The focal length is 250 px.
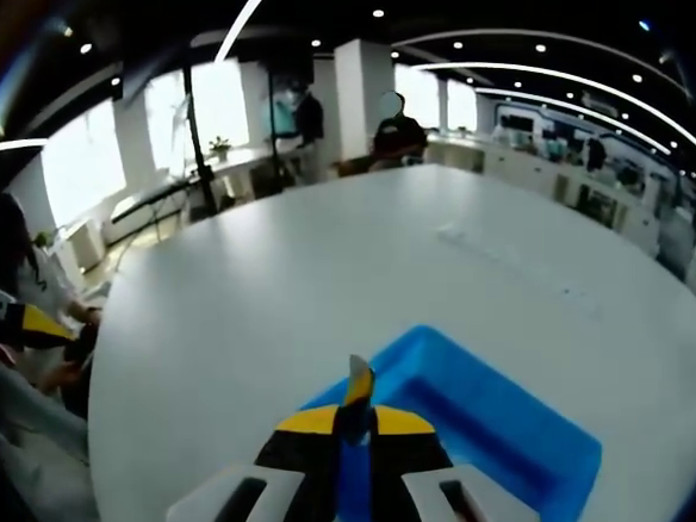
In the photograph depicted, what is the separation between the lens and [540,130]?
3390 millimetres

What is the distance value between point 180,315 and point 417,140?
217.3 cm

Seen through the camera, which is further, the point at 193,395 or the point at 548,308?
the point at 548,308

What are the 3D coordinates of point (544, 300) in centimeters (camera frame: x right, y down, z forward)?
(24.6, 4.5, 24.3)

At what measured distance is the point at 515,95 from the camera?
3.796 meters

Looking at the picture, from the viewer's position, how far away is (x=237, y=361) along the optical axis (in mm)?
206

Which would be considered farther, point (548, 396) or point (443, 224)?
point (443, 224)

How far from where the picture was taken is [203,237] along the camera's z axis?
18.68 inches

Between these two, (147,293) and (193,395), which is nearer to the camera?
(193,395)

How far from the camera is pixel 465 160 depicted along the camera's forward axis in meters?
2.915

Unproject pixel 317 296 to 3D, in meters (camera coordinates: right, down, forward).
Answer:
(-0.035, 0.040, 0.284)

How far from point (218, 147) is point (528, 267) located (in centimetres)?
311.0

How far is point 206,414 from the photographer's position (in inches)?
6.16

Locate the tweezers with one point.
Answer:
(360,381)

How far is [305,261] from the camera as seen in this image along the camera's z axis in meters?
0.351

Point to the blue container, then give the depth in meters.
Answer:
[511, 436], 0.110 meters

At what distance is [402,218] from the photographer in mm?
466

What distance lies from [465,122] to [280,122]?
4944 mm

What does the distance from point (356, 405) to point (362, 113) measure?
12.627 ft
